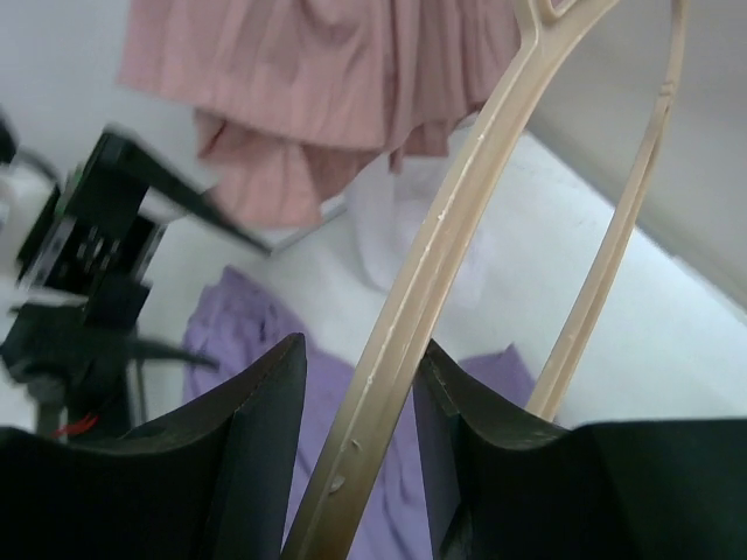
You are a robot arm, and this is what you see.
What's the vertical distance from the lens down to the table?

19.4 in

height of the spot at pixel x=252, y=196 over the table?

10.6 in

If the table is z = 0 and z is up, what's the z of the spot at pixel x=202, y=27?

14.6 in

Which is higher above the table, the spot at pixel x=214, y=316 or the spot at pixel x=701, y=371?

The spot at pixel x=214, y=316

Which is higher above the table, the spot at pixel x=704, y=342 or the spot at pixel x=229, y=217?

The spot at pixel x=229, y=217

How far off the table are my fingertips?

14.4 in

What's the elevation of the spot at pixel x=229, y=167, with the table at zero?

11.1 in

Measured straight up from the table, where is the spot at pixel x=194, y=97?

13.4 in

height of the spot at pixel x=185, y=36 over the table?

14.6 in

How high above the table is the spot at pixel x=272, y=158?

11.1 in

